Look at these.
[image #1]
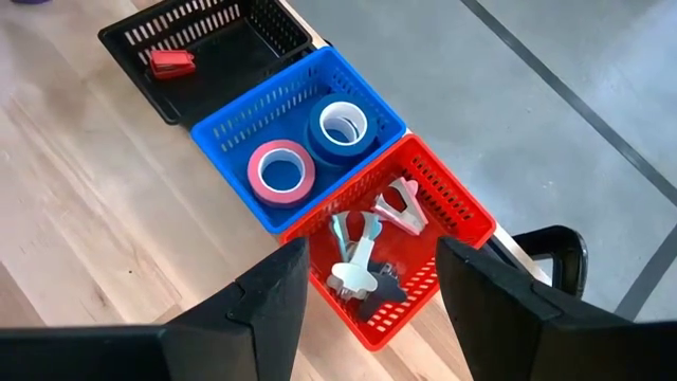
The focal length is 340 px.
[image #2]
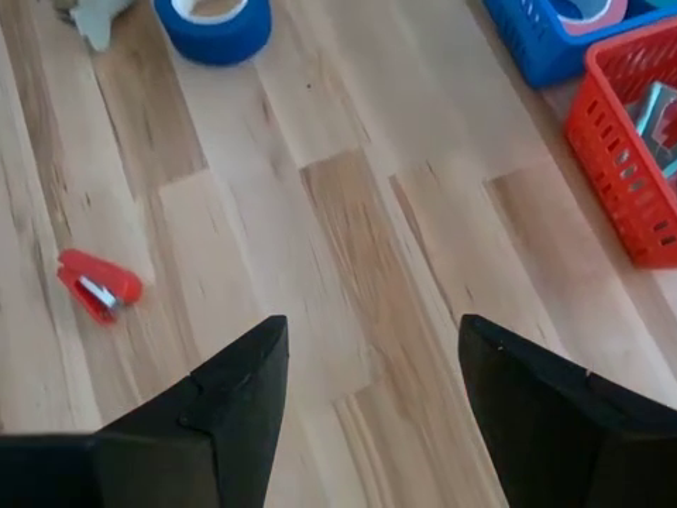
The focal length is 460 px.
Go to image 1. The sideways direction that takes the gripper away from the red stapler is right.
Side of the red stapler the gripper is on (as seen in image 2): right
